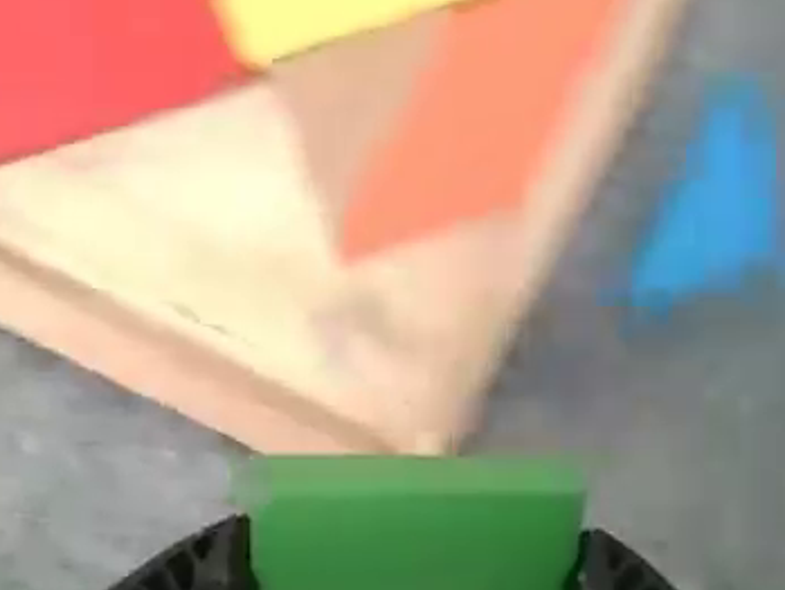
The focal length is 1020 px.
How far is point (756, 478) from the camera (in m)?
0.21
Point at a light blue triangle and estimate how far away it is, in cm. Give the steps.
Location: (716, 203)
Opposite edges: (687, 298), (771, 118)
Span in the image = sqrt((771 - 687)^2 + (298 - 118)^2) = 199 px
Physical span ≈ 3.7 cm
Depth = focal length * physical span / span in the image = 1020 * 3.7 / 199 = 19.0 cm
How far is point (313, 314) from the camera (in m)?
0.20
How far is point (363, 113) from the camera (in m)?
0.18
